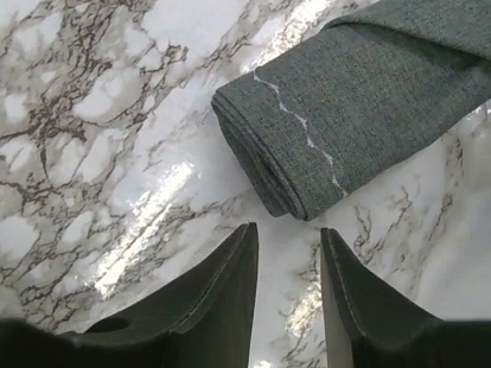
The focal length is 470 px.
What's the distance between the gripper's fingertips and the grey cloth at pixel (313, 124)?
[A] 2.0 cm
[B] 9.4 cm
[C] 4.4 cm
B

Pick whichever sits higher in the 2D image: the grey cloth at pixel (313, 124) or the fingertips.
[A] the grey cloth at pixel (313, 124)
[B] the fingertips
A

